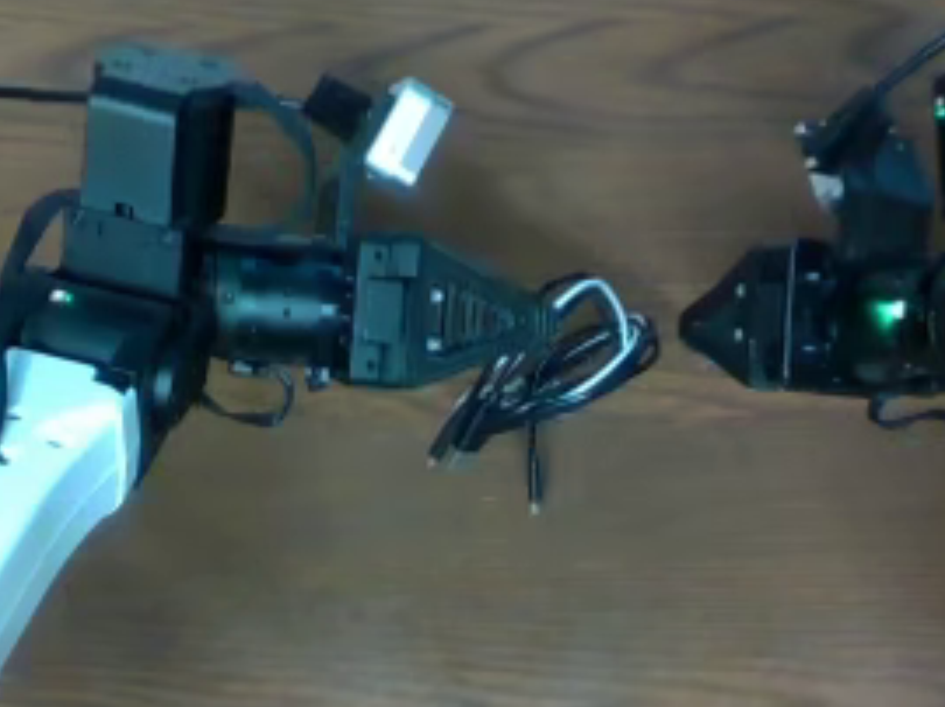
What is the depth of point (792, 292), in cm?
70.8
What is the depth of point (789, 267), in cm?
71.0
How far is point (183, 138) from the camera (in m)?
0.618
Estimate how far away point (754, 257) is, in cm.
74.1
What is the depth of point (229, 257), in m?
0.668
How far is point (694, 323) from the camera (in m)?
0.800
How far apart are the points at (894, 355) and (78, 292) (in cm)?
35.0
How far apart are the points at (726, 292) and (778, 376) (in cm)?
7.4
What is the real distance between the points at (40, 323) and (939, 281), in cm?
37.0
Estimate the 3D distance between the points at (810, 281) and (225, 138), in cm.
26.9
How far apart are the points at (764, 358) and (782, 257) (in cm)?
4.9
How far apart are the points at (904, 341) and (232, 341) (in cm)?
28.8
